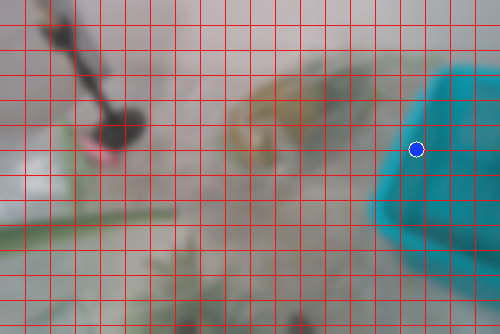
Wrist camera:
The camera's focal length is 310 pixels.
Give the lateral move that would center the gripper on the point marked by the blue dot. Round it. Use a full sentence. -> The lateral shift required before the jaws line up with the point marked by the blue dot is 20cm right.
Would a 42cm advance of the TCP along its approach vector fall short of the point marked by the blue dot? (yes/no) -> No
